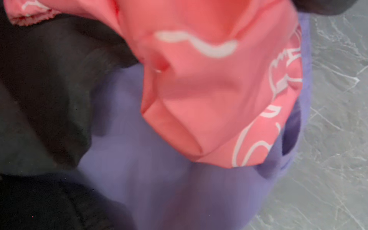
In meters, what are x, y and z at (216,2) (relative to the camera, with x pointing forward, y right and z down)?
(0.065, 0.008, -0.026)

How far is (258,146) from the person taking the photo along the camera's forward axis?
120 mm

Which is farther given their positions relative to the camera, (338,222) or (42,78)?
(338,222)

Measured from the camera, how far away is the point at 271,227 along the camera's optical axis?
17.6cm

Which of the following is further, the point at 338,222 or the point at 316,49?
the point at 316,49

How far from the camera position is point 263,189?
13.0cm

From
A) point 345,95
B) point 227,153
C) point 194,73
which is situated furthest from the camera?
point 345,95

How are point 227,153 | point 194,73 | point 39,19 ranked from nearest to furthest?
point 194,73, point 227,153, point 39,19

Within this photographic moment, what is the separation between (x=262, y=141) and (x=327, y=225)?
10.1 centimetres

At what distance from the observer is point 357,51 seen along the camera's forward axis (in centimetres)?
19.0

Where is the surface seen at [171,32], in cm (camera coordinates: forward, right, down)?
(6.2, -0.3, -1.8)

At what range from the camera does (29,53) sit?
5.81 inches

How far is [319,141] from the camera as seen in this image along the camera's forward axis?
0.597 ft

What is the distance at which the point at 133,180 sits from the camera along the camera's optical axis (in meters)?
0.15

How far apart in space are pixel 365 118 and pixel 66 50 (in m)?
0.20

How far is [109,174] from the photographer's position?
15.0cm

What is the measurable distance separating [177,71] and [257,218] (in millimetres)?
150

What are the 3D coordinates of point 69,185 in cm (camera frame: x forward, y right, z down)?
(15.4, -6.8, 3.9)

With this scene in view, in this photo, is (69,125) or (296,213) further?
(296,213)

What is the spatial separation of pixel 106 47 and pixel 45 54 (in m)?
0.04

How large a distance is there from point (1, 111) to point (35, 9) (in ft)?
0.25

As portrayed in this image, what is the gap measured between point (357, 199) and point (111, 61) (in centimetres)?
18.0

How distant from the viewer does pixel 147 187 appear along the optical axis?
144mm
